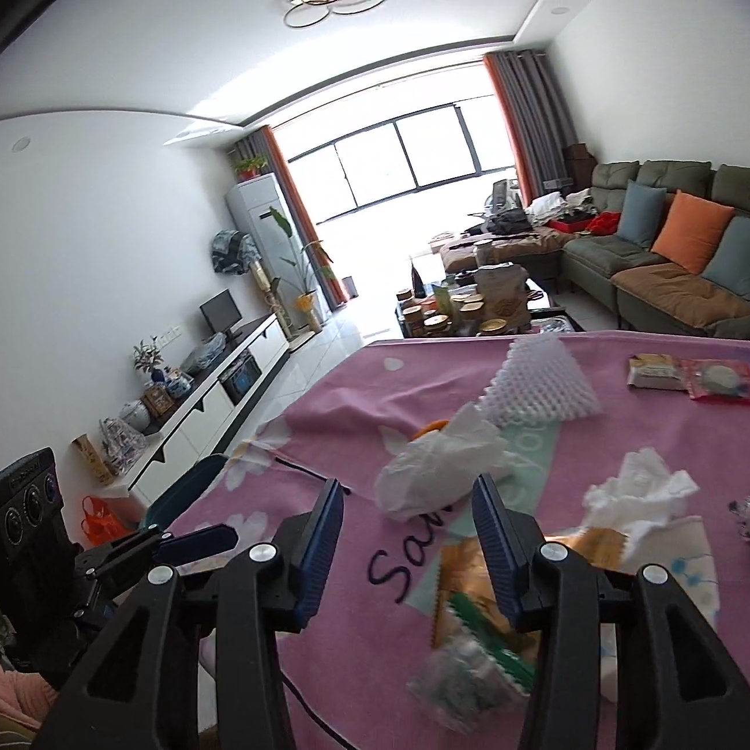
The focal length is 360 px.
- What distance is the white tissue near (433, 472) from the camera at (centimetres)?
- Estimated at 22.6 centimetres.
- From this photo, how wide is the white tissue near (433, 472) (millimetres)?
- Looks like 50 millimetres.
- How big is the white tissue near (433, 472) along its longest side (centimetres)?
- 9.7 centimetres end to end.
